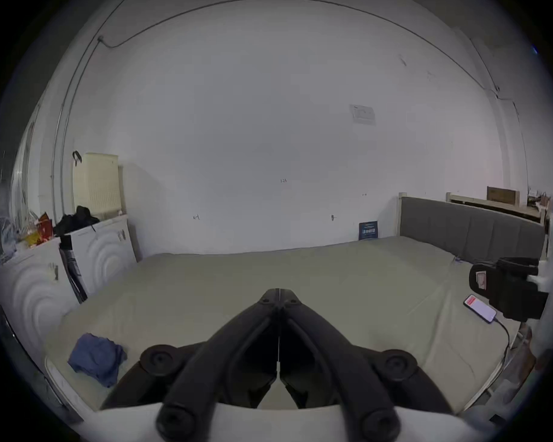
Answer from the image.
What's the depth to pixel column 180, row 99?
=> Roughly 0.97 m from the viewpoint.
how far is pixel column 325, row 91 from pixel column 374, row 232 in real life
=> I'd say 1.16 m.
Need depth of pixel column 345, row 118 from the camera.
=> 1.06 m from the camera.
